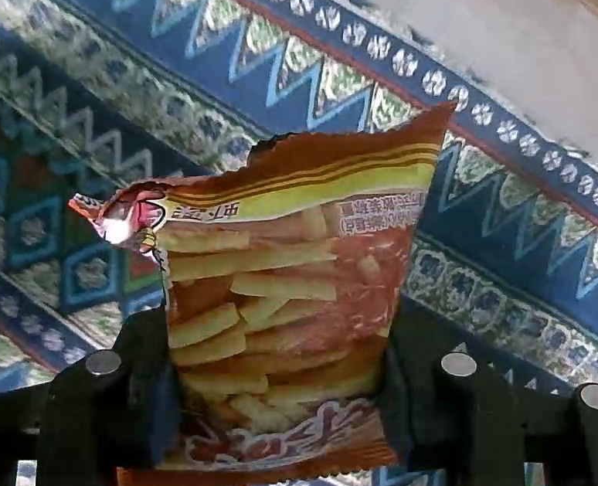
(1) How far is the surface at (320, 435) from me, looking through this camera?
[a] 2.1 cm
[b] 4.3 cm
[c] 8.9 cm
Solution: [c] 8.9 cm
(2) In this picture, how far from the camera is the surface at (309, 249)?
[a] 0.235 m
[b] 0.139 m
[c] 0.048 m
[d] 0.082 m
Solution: [d] 0.082 m
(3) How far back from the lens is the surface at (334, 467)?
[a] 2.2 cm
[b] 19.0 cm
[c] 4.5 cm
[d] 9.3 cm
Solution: [d] 9.3 cm
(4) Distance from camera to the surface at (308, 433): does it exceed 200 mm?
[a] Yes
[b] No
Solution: [b] No
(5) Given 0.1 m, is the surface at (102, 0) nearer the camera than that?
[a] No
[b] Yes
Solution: [a] No
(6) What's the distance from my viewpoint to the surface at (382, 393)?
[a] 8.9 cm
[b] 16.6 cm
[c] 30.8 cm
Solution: [a] 8.9 cm
